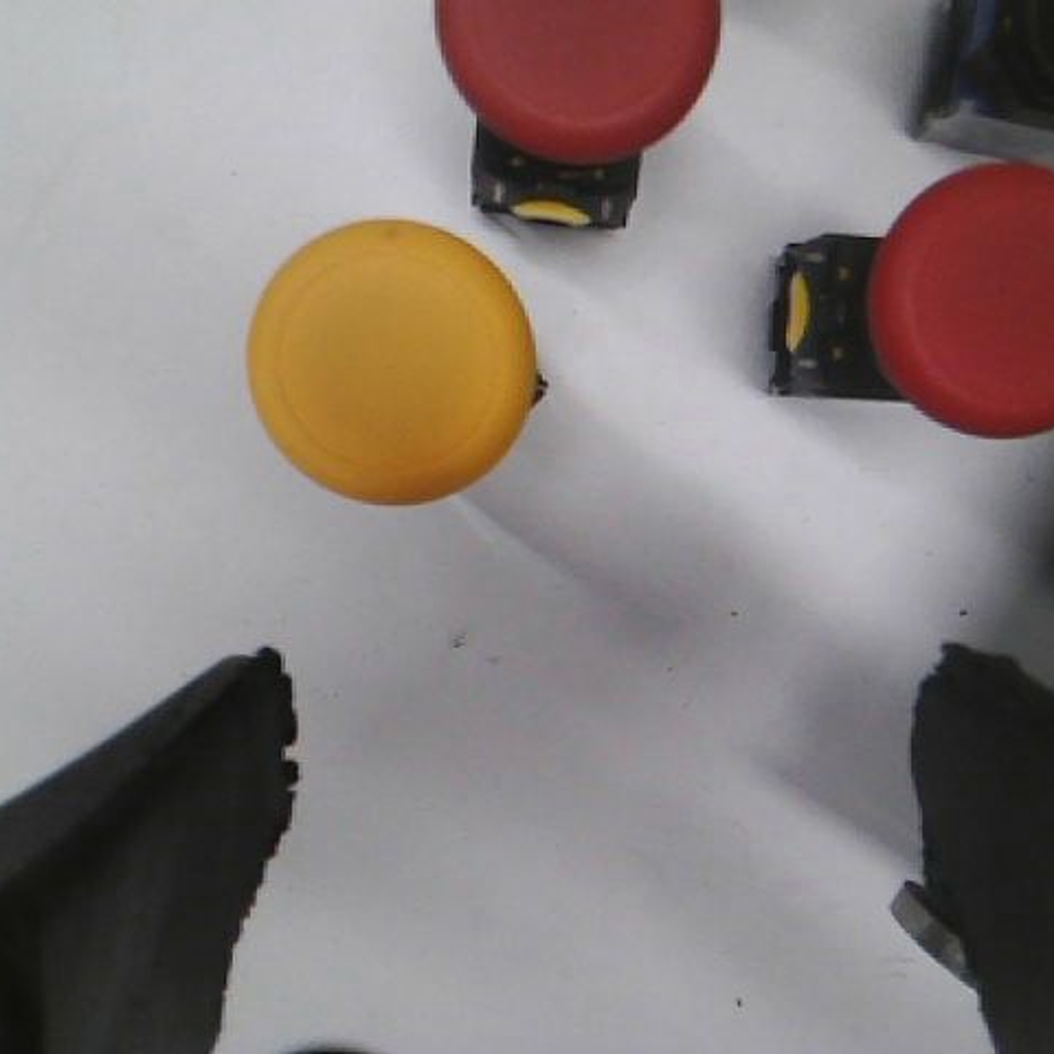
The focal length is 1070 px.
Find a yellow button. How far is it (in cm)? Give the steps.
Location: (391, 345)
Edges: (290, 260), (495, 465)
Size in pixels = sqrt((495 - 290)^2 + (465 - 260)^2) = 290 px
Physical size: about 3.8 cm
Depth = focal length * physical size / size in pixels = 1070 * 3.8 / 290 = 14.0 cm
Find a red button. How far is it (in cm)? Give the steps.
Location: (580, 82)
Edges: (457, 82), (705, 82)
Size in pixels = 705 - 457 = 248 px
Physical size: about 3.3 cm
Depth = focal length * physical size / size in pixels = 1070 * 3.3 / 248 = 14.2 cm
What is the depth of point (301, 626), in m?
0.220
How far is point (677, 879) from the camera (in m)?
0.229
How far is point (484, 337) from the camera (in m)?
0.144
